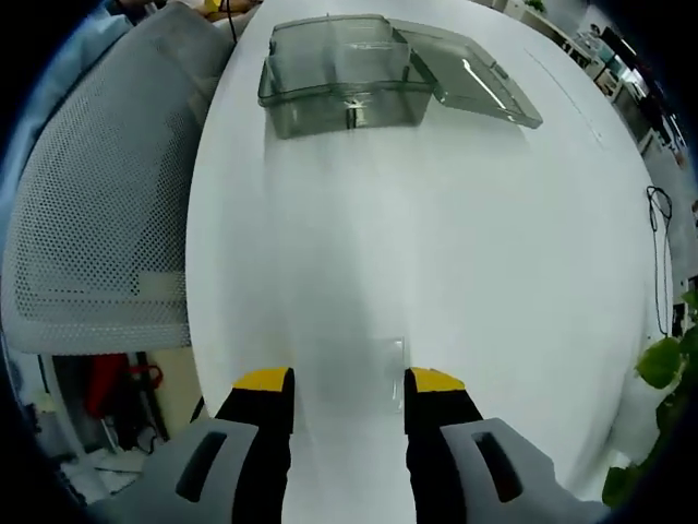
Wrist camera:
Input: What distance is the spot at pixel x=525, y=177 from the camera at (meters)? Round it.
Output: Approximately 0.14 m.
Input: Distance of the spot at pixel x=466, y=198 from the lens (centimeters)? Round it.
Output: Approximately 14 cm.
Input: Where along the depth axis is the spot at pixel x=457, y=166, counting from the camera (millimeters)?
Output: Approximately 145 mm.
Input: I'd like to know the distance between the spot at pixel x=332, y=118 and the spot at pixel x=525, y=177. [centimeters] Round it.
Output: Approximately 16 cm.
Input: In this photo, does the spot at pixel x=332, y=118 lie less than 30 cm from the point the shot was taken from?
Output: Yep.
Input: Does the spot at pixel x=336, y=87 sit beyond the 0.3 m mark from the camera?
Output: Nope.
